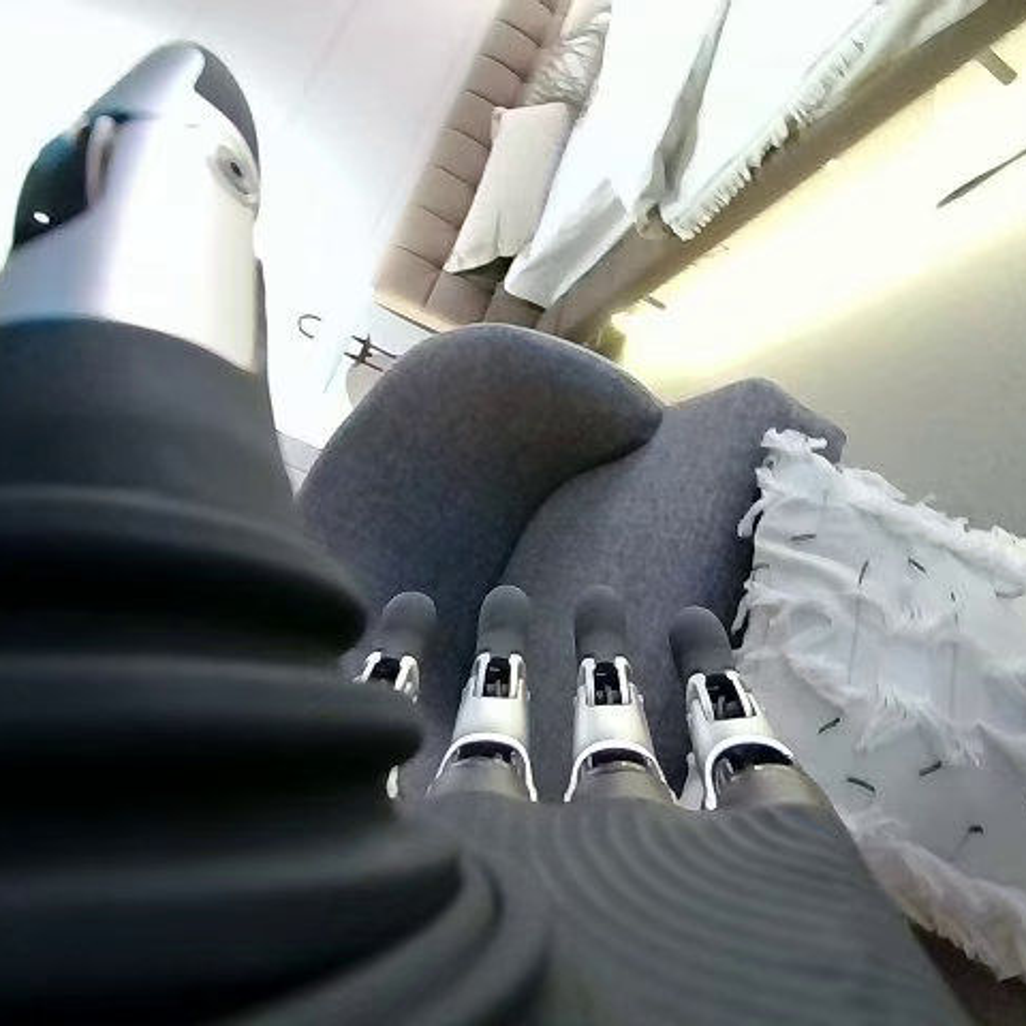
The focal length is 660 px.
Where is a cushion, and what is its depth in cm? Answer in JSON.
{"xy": [526, 137], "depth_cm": 245.8}
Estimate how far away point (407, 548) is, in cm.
118.6
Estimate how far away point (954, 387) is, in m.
0.991
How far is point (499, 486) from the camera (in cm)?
117.2
